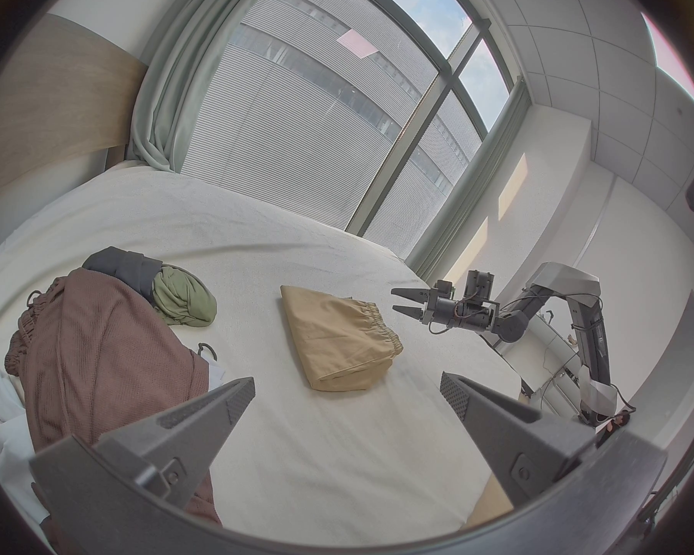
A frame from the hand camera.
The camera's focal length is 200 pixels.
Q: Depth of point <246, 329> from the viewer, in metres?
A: About 0.333 m from the camera.
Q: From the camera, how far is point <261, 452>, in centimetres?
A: Roughly 18.3 cm.
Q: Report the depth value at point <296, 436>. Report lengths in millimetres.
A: Somewhere near 225 mm.
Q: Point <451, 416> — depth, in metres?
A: 0.391 m.
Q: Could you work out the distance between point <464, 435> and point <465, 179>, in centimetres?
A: It comes to 201.3 cm.
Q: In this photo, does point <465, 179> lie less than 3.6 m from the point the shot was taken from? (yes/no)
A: yes
